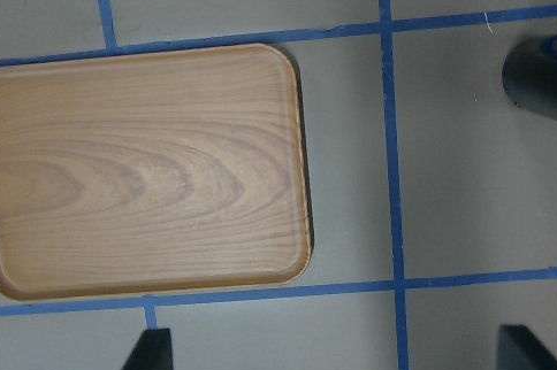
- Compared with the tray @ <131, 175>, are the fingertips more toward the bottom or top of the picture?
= bottom
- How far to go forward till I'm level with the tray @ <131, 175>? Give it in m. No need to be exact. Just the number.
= 0.33
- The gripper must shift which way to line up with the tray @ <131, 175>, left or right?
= left
